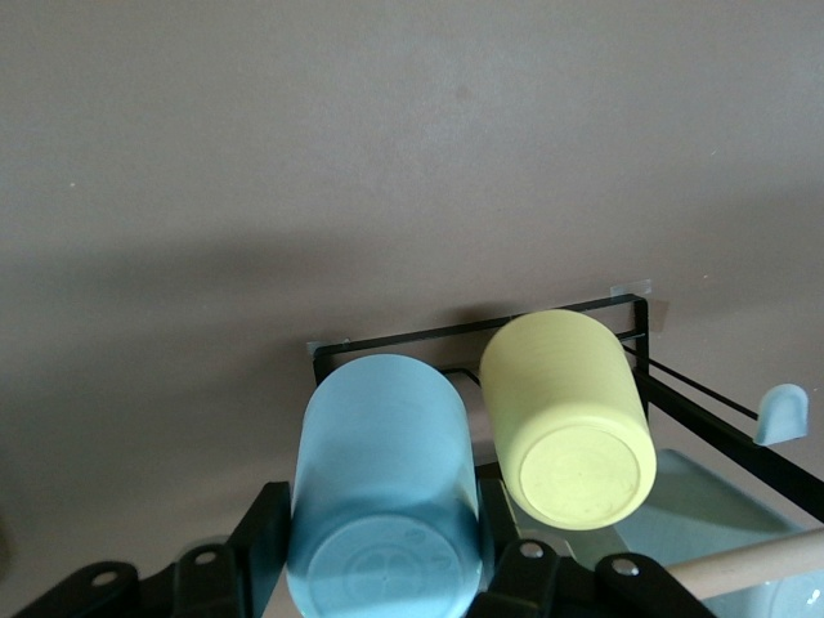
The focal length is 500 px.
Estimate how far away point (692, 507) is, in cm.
23.2
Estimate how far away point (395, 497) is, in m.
0.135
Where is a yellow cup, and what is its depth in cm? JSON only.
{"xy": [571, 413], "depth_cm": 18.5}
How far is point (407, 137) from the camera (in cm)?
30.2
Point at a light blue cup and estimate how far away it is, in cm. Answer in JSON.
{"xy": [384, 495], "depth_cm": 13.5}
